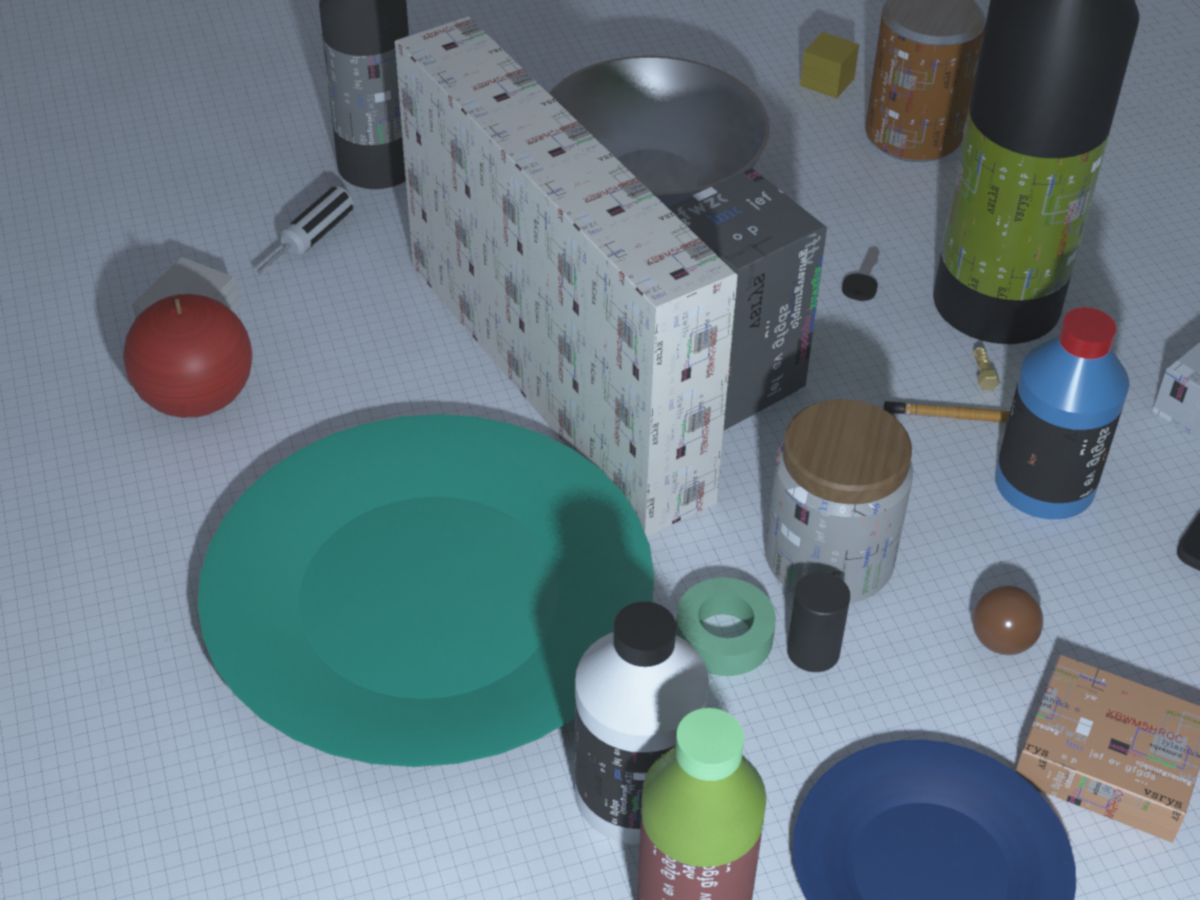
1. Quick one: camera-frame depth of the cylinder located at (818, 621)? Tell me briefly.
About 99 centimeters.
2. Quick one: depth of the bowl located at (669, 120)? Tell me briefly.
About 136 centimeters.
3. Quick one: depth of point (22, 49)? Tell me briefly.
About 144 centimeters.
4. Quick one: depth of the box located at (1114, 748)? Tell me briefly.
About 96 centimeters.
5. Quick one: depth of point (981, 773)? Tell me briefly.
About 96 centimeters.
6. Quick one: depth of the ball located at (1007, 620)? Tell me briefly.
About 101 centimeters.
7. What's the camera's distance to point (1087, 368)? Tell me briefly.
The depth is 103 centimeters.
